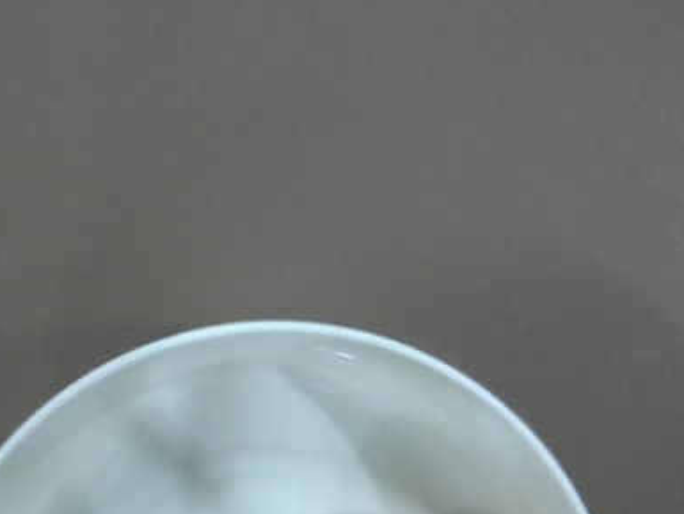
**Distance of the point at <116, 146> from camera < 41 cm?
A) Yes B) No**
A

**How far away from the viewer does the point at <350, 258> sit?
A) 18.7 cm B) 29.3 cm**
A

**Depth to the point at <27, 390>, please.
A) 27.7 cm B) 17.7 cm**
B

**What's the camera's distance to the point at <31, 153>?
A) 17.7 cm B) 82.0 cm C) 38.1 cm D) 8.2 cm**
A

